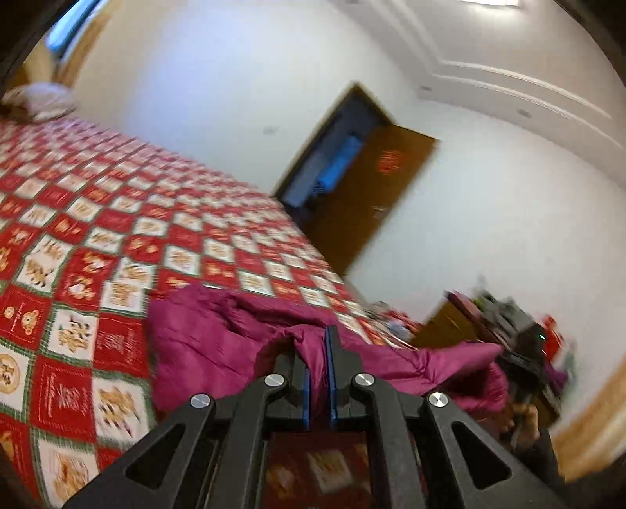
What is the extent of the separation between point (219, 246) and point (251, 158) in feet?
5.438

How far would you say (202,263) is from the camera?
50.2cm

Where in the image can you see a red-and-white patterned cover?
(78,234)

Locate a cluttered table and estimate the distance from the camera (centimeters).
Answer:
(509, 333), 94.6 centimeters

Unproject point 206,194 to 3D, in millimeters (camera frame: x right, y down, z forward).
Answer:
(-428, -296, 847)

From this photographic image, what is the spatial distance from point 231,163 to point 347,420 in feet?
7.162

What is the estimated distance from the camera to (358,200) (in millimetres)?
2417

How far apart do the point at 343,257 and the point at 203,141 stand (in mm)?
1716

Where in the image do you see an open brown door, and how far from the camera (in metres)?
(363, 195), 2.375 metres

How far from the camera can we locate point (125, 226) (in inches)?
16.47

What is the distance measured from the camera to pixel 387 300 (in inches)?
79.51

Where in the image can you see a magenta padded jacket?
(219, 337)

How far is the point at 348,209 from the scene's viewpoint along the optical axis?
249.8cm

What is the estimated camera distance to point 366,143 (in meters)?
2.457

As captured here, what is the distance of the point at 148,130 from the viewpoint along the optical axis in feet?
4.240

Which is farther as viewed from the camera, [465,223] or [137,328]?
[465,223]

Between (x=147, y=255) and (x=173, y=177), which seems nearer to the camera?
(x=147, y=255)

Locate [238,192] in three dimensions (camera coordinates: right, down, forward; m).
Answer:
(-0.376, -0.379, 1.091)

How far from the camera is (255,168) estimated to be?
2.019 m

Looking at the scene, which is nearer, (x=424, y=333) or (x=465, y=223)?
(x=424, y=333)

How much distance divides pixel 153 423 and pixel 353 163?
9.183 feet
